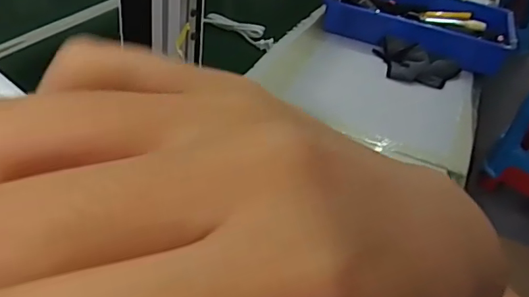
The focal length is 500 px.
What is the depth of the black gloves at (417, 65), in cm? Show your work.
Opposite edges: (372, 49), (457, 74)
Real span ≈ 19.1 cm
Span in the image = √((457 − 372)² + (74 − 49)²) = 89 px
Distance = focal length × real span ÷ span in the image = 500 × 19.1 ÷ 89 = 107.3 cm
